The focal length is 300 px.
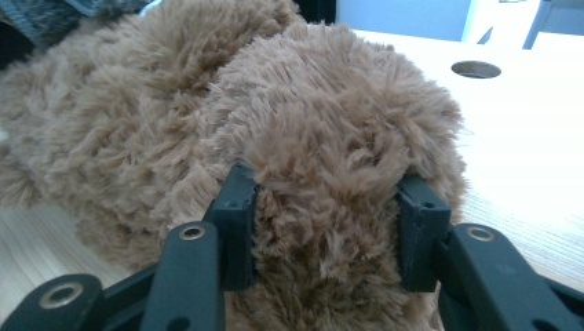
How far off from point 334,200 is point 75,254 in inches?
7.35

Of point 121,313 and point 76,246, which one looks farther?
point 76,246

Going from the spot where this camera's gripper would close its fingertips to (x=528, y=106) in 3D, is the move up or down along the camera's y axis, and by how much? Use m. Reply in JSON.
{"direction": "up", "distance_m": 0.060}

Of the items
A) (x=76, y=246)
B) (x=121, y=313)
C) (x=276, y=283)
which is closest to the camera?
(x=121, y=313)

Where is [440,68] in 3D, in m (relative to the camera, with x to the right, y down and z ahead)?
(0.175, -0.114, 0.352)

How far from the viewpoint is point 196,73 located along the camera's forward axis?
0.461 ft

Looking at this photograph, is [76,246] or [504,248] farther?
[76,246]

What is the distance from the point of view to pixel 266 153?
81 mm

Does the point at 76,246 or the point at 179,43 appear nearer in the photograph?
the point at 179,43

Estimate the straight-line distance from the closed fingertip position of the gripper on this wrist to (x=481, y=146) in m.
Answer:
0.19

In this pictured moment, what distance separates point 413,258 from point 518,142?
0.22 meters

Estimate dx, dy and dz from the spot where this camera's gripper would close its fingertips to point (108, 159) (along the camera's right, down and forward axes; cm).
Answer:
(-8.9, -0.9, 1.8)

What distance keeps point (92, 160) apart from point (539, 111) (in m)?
0.34

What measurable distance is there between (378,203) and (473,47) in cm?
41.6

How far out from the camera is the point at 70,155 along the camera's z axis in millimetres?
144

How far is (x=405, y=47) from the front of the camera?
0.41 metres

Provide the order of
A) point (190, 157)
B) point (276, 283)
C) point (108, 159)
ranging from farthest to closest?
point (108, 159), point (190, 157), point (276, 283)

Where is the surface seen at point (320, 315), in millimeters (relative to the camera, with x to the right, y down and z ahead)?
(8, 40, 80)

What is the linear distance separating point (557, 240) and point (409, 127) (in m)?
0.15

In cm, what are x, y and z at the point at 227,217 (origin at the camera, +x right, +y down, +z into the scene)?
(-1.5, 1.3, 7.3)

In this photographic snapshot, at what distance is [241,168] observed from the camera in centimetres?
8.6

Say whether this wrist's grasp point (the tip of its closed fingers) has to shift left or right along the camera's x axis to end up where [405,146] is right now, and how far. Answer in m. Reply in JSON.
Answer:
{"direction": "right", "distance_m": 0.022}

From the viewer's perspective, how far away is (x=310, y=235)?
0.252 ft

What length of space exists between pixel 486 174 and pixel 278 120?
19.2cm

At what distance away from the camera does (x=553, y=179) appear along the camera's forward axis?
0.656 feet

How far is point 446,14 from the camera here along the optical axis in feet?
5.04

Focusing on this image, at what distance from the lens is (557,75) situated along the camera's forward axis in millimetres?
315
